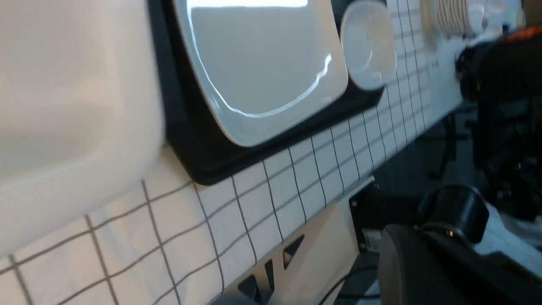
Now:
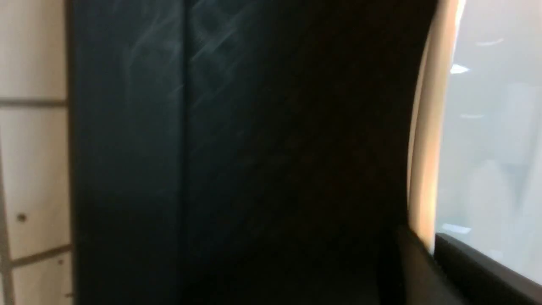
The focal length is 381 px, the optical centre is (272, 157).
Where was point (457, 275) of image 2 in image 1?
on the gripper
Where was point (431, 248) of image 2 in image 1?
on the gripper
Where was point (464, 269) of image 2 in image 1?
on the gripper
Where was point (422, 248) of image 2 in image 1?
on the gripper
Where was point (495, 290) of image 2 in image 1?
on the gripper
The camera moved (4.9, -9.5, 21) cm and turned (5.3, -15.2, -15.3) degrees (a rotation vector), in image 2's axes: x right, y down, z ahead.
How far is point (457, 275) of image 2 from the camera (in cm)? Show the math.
Same point in image 1: it moves with the camera, so can't triangulate
Depth by eye ~ 8.9 cm
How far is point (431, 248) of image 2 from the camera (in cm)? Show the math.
Same point in image 1: it moves with the camera, so can't triangulate
Depth by eye ~ 10.1 cm
